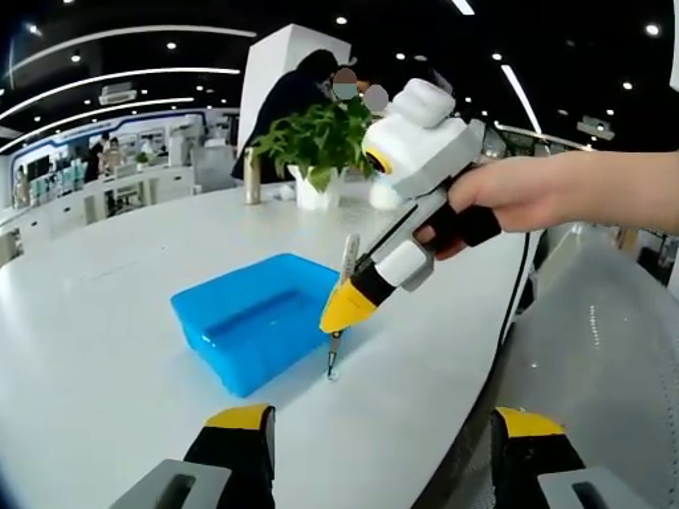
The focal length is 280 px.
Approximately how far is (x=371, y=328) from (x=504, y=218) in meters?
0.19

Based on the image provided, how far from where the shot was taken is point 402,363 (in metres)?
0.26

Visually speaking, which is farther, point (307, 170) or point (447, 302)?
point (307, 170)

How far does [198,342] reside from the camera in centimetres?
21.7

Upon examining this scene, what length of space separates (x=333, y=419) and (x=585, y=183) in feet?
0.85

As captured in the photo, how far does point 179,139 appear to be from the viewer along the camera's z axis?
8.704 feet

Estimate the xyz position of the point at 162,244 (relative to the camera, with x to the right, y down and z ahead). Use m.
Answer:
(-0.398, -0.029, 0.534)

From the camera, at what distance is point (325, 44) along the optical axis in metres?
2.60

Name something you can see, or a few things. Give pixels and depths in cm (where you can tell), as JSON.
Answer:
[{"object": "container", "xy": [257, 314], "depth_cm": 31.9}, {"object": "tweezers", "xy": [332, 354]}, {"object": "table", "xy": [80, 369]}]

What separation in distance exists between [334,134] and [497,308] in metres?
0.57

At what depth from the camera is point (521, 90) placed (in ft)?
9.93

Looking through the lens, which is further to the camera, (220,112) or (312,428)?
(220,112)

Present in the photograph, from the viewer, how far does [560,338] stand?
0.683 ft

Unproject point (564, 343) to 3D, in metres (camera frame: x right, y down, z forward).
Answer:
(0.216, 0.086, 0.197)

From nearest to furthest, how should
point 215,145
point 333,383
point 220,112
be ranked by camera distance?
point 333,383 < point 215,145 < point 220,112

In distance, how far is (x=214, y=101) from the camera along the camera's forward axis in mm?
4257

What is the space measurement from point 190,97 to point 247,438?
575.4cm

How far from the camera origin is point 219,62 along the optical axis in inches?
131.50
